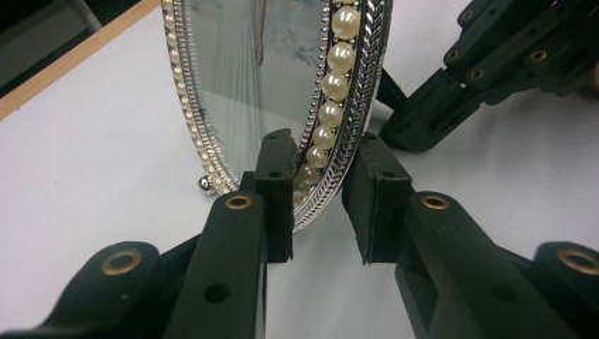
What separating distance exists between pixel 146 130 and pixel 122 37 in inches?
7.31

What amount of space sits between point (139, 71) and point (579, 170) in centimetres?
34.0

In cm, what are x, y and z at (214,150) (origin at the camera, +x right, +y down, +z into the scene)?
(-4.6, -1.0, 16.4)

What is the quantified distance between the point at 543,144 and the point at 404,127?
8.0 centimetres

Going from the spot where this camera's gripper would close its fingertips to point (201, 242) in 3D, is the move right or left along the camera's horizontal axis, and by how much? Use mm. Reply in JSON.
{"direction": "left", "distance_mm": 25}

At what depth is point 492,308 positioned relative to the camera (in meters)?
0.049

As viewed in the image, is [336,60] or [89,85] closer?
[336,60]

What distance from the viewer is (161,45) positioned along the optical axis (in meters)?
0.317

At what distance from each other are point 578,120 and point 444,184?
3.47 inches

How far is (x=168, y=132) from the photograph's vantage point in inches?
9.05

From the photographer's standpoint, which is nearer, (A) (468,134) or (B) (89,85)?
(A) (468,134)

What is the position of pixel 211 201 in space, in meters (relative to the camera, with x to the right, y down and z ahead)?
(-0.053, 0.019, 0.183)

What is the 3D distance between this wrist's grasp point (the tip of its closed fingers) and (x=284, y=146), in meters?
0.012

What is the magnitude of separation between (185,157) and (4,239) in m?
0.121

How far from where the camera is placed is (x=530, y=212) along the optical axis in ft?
0.477

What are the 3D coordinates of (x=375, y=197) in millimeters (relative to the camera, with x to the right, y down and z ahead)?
(20, 7, 81)

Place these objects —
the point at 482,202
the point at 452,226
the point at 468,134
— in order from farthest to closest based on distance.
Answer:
1. the point at 468,134
2. the point at 482,202
3. the point at 452,226

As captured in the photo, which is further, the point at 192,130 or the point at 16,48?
the point at 16,48

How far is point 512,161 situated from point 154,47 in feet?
1.082

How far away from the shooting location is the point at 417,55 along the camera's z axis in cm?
23.4

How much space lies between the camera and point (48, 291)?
16.4cm

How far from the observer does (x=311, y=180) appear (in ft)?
0.328

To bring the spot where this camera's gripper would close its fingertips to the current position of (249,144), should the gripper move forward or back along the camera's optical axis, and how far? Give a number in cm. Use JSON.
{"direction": "forward", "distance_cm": 4.3}

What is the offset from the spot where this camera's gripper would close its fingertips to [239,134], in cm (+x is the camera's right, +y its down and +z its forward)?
(-3.5, -1.3, 4.5)

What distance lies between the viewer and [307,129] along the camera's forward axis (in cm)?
9.6

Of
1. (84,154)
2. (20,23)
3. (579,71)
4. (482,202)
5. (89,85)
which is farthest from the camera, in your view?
(20,23)

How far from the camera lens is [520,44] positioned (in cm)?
12.5
